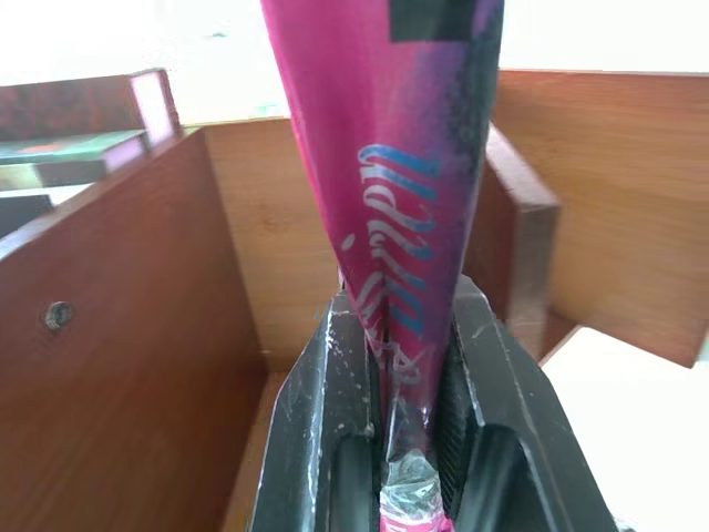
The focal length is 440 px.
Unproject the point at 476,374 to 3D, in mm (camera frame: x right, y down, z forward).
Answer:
(17, 15, 61)

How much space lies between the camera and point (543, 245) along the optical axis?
115mm

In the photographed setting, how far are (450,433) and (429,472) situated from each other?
12 millimetres

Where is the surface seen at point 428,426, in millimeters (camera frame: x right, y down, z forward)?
(11, 25, 69)

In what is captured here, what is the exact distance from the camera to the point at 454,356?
0.065 m

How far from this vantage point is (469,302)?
7.4cm

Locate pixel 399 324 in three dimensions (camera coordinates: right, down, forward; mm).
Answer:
(6, 8, 61)

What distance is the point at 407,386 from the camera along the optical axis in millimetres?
66

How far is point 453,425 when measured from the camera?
64mm

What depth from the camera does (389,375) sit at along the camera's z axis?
2.58 inches

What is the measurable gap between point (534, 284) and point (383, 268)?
0.259 feet

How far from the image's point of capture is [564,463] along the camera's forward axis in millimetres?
56

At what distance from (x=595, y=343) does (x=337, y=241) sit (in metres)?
0.307

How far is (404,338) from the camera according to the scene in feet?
0.203

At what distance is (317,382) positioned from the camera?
0.204ft

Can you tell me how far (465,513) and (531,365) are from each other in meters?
0.024

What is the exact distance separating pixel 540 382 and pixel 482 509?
20 millimetres
